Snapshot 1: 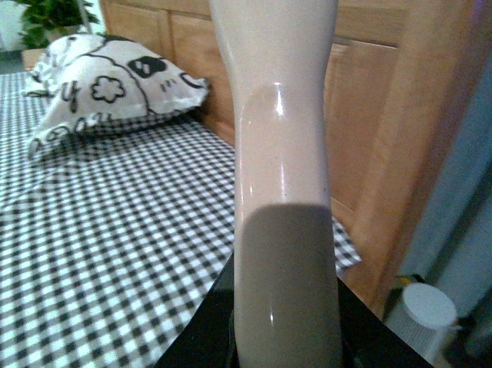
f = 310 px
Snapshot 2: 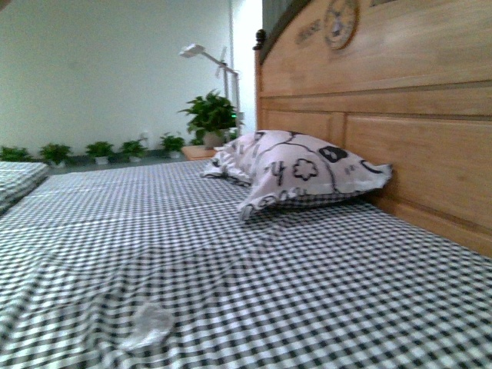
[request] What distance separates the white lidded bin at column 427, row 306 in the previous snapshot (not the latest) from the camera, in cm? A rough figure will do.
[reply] It's roughly 68 centimeters from the lens.
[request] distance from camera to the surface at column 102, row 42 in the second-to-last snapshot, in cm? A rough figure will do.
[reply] Close to 74 centimeters.
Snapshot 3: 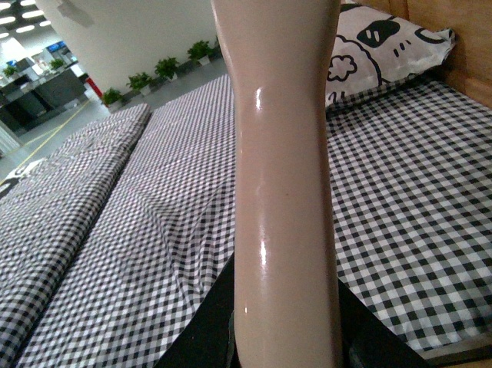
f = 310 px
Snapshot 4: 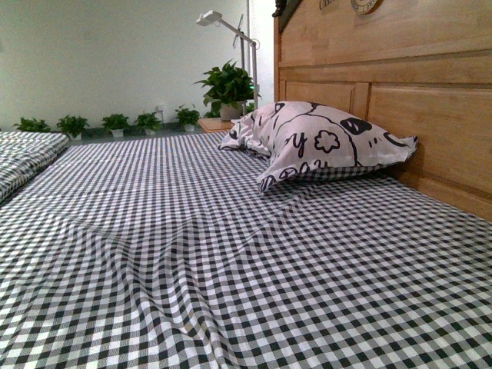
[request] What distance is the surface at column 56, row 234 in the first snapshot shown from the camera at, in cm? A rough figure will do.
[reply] Its depth is about 45 centimeters.
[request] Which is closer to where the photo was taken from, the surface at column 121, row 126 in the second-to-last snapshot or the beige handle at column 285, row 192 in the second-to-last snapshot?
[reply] Going with the beige handle at column 285, row 192 in the second-to-last snapshot.
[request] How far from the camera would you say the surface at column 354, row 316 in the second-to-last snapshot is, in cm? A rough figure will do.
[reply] The surface at column 354, row 316 in the second-to-last snapshot sits about 7 centimeters away.
